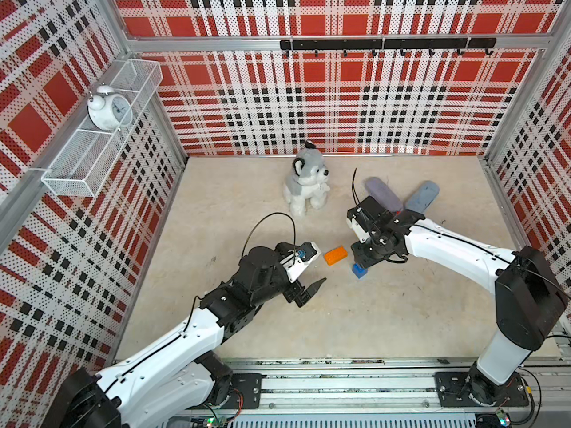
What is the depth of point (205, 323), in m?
0.55
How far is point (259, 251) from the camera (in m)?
0.63
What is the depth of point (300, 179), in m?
0.95
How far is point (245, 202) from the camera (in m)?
1.11
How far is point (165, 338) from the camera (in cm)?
50.2
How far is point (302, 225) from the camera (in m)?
1.03
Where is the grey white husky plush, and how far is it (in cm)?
(306, 187), 100.3 cm
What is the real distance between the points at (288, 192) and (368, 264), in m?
0.40
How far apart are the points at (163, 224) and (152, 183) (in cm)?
14.1
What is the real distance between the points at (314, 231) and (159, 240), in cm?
48.9
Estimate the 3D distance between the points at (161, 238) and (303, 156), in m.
0.52
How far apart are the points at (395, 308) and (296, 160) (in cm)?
48.7
